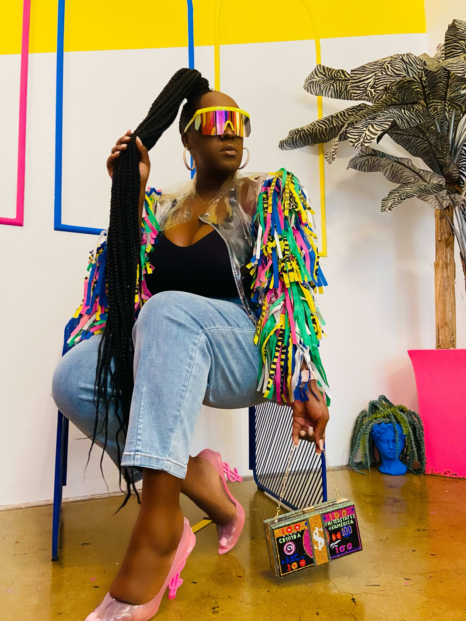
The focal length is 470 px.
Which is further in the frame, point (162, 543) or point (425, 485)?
point (425, 485)

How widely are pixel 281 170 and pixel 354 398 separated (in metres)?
1.19

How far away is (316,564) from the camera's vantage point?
959mm

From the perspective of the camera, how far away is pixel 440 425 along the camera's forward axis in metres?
1.83

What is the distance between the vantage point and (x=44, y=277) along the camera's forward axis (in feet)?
5.46

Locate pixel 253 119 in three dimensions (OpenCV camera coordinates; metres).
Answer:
(0.09, -0.83, 2.04)

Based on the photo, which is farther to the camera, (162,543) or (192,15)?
(192,15)

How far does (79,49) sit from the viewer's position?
1795mm

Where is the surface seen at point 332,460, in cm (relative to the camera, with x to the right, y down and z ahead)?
(42, 63, 199)

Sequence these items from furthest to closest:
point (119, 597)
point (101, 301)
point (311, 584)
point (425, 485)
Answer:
point (425, 485) → point (101, 301) → point (311, 584) → point (119, 597)

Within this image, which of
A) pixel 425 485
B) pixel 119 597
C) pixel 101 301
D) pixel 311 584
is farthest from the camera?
pixel 425 485

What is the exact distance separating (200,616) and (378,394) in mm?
1447

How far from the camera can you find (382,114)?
1756 mm

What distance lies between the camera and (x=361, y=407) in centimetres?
206

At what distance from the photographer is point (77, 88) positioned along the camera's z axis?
179cm

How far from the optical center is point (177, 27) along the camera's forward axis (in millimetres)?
1951

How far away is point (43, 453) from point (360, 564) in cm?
108

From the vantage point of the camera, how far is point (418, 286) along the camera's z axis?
2219 millimetres

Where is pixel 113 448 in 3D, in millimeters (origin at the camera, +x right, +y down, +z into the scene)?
(-279, 322, 1105)

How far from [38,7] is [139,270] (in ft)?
4.08

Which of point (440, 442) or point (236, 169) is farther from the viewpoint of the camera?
point (440, 442)

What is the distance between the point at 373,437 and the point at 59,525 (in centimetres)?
123

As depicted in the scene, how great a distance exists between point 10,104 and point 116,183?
0.80 m
